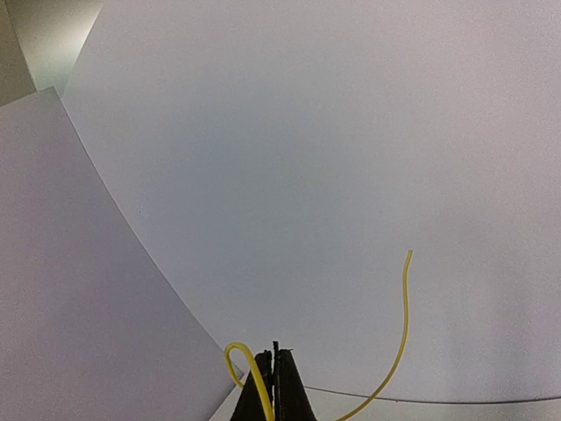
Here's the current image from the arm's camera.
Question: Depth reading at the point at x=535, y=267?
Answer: 24.3 cm

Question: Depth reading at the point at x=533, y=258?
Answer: 24.2 cm

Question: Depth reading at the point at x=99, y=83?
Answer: 48.5 cm

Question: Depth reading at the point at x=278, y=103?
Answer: 32.5 cm

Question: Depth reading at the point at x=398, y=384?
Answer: 46.9 cm

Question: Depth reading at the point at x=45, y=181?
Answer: 55.1 cm

